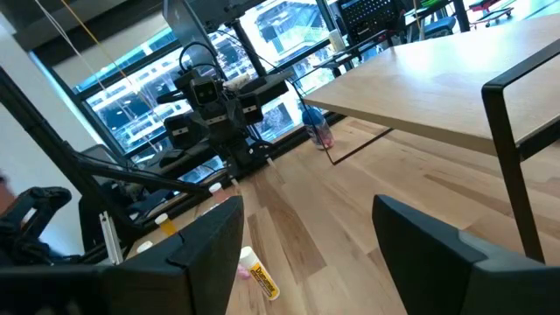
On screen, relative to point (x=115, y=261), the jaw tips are higher.
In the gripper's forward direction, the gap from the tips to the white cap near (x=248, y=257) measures 15.5 cm.
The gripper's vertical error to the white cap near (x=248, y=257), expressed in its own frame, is 15.6 cm down.
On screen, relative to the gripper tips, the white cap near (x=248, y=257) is lower.
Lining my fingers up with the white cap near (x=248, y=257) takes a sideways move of 5.2 cm to the left.
